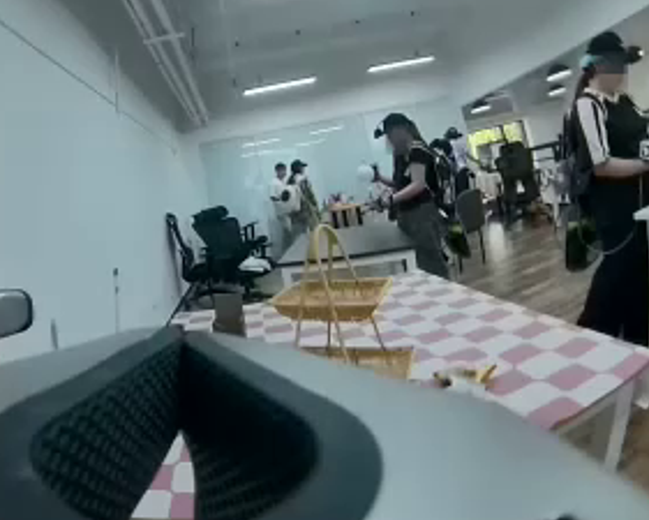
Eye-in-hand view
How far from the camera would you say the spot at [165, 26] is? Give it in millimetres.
2153 mm
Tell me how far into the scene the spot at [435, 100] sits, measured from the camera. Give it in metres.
5.791 m
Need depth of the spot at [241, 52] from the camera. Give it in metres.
5.001 m
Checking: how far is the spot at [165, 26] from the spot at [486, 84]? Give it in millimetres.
4875 mm
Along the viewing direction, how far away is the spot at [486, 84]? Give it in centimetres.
508.6 cm
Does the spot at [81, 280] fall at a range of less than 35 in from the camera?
Nope
